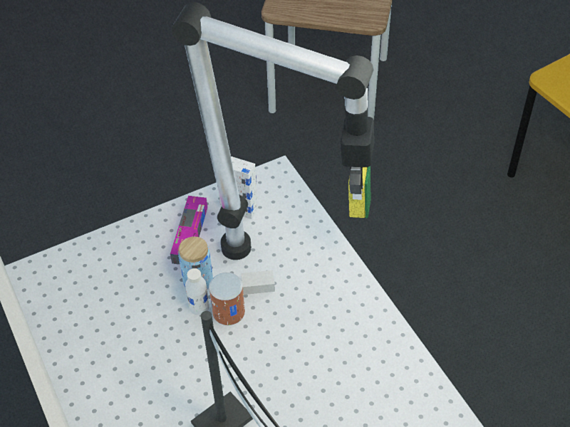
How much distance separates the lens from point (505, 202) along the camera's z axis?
3175 millimetres

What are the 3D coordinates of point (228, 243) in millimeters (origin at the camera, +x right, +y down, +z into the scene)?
(-135, 72, 2154)

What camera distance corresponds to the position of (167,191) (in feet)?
10.623

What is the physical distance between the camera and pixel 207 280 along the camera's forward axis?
2.086 m

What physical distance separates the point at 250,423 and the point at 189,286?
12.89 inches

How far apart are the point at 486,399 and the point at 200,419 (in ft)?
3.674

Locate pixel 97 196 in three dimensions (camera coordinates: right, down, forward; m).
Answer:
(-0.670, -0.062, 3.228)

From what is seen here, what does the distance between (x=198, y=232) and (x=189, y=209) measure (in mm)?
65

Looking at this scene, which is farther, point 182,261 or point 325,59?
point 182,261

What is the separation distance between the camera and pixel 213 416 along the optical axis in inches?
74.39

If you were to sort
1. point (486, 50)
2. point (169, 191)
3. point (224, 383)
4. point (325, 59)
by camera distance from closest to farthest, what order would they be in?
point (325, 59)
point (224, 383)
point (169, 191)
point (486, 50)

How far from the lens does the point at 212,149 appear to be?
1.907 metres

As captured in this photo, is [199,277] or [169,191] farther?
[169,191]

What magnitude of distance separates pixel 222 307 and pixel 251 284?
120mm

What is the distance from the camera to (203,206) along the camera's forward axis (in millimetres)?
2227

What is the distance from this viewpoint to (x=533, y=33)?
3763 millimetres

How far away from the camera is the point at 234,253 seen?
2.146 m
